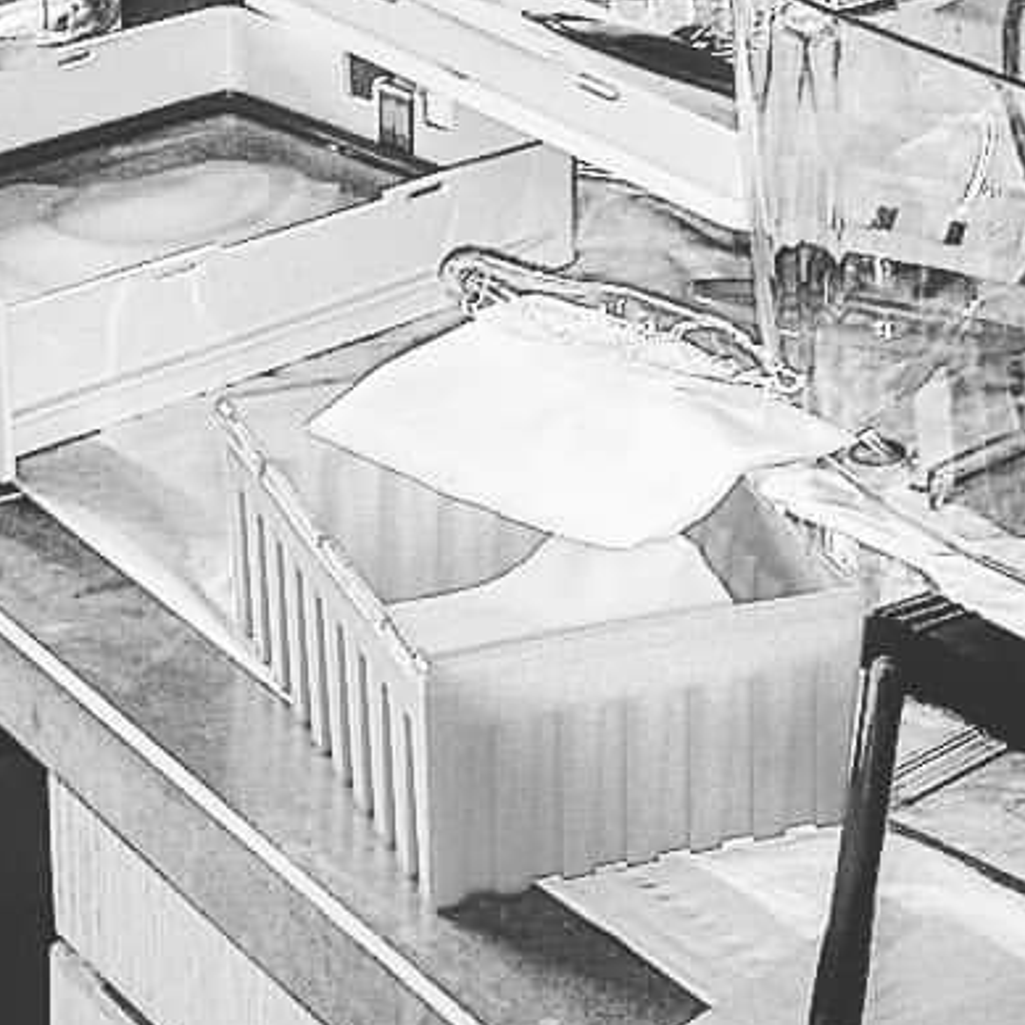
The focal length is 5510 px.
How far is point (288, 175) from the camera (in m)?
1.189
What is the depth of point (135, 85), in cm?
120.6
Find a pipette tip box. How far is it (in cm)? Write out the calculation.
Position in the image: (530, 696)
Edge pixels: (235, 570), (844, 781)
Span in the image = sqrt((844 - 235)^2 + (781 - 570)^2) = 645 px
Physical span ≈ 11.4 cm
Distance = focal length * physical span / span in the image = 5510 * 11.4 / 645 = 97.4 cm
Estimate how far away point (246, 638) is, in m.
1.032
